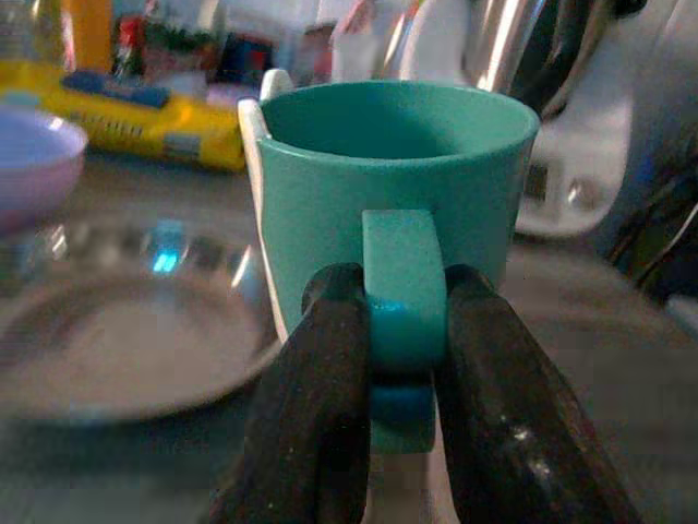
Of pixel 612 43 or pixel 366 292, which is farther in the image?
pixel 612 43

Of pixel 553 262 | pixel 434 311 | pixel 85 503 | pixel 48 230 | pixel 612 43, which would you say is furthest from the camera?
pixel 612 43

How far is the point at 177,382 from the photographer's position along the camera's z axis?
0.20m

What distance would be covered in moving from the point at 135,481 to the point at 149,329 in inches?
3.36

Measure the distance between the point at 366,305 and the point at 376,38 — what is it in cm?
67.1

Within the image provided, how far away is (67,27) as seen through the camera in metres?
0.51

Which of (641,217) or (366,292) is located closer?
(366,292)

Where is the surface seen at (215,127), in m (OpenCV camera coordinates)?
(-0.128, -0.125, 0.427)

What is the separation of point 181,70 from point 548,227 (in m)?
0.50

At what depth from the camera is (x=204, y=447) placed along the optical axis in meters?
0.18

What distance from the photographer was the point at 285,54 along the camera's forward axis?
0.68 metres

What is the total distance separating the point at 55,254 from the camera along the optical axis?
238mm

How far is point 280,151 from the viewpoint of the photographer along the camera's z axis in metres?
0.10

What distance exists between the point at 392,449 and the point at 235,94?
0.60 metres

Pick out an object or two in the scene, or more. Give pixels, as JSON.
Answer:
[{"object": "teal mug", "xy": [398, 152]}]

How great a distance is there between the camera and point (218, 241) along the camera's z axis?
274mm

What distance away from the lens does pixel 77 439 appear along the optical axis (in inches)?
6.64

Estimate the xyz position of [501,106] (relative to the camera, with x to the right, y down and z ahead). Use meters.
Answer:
(0.050, -0.048, 0.142)
